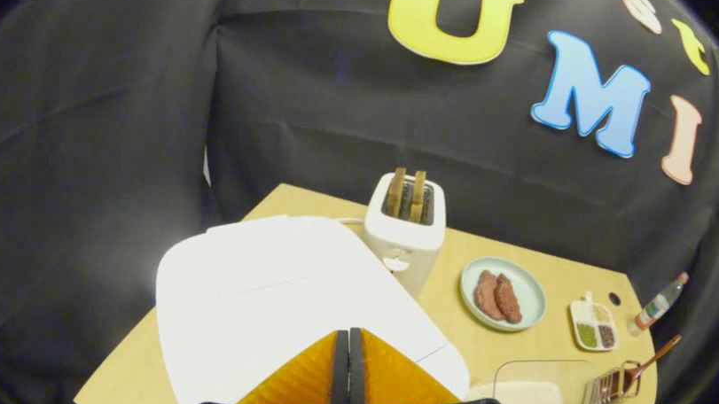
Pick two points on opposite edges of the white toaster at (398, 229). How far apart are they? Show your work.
True size ~ 13.6 cm
Edges: (365, 216), (441, 246)
Apparent size = sqrt((441 - 365)**2 + (246 - 216)**2) = 82 px
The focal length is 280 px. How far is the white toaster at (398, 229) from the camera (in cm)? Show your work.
Distance from the camera = focal length * true size / apparent size = 280 * 13.6 / 82 = 46.4 cm
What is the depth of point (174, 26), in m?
0.508
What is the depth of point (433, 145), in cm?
69.6
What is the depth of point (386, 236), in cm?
43.9
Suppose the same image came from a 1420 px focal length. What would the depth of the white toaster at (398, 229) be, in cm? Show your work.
Distance from the camera = focal length * true size / apparent size = 1420 * 13.6 / 82 = 235.5 cm
